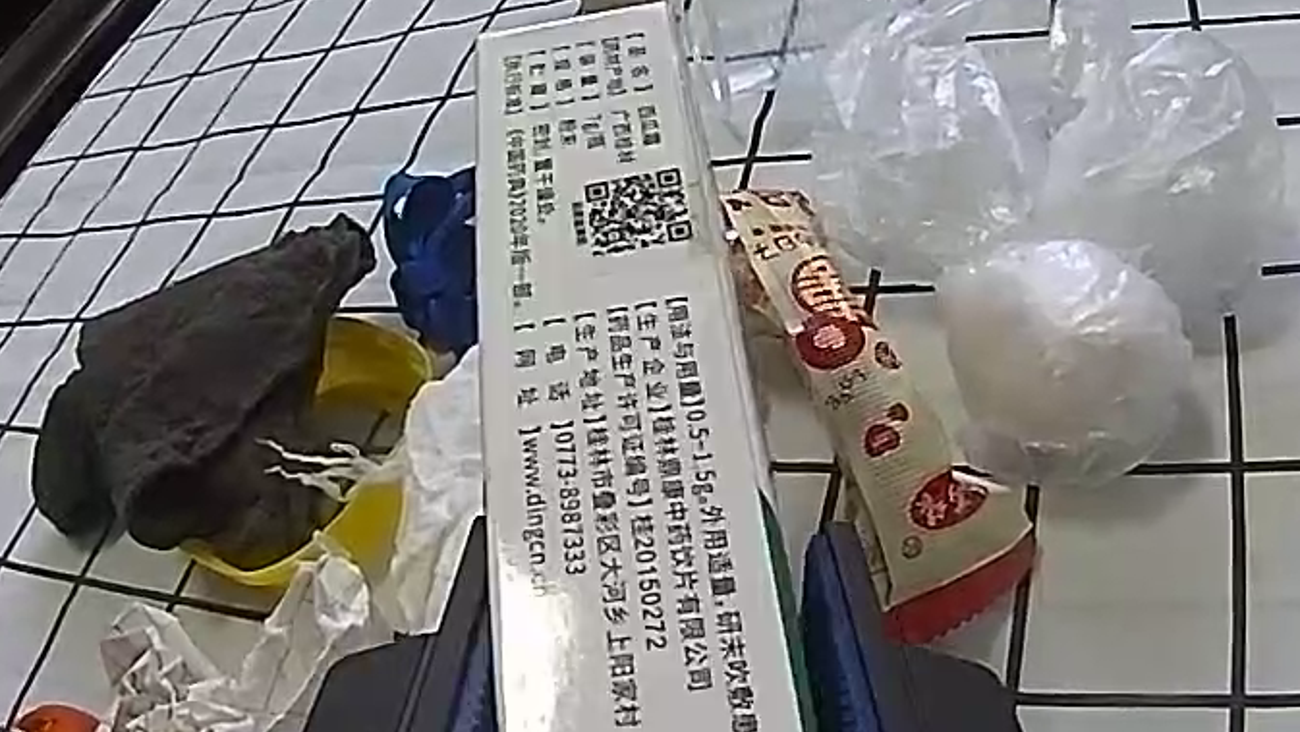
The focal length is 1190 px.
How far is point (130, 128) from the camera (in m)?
0.466
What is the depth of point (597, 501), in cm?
10.5
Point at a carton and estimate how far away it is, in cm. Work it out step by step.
Location: (636, 464)
Edges: (485, 441), (758, 402)
Size in the image = √((758 − 485)² + (441 − 402)²) = 276 px
Real size ≈ 2.6 cm
Depth = focal length × real size / size in the image = 1190 × 2.6 / 276 = 11.2 cm
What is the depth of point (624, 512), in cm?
10.4
